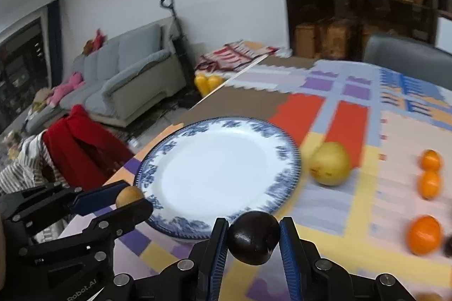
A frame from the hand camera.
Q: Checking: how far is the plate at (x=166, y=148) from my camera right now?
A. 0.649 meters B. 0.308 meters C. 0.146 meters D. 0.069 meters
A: B
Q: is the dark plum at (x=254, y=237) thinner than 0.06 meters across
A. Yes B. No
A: A
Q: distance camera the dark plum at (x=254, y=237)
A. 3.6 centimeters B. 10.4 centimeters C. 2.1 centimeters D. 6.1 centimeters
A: B
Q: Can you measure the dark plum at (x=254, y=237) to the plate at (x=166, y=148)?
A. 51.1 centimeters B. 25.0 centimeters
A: B
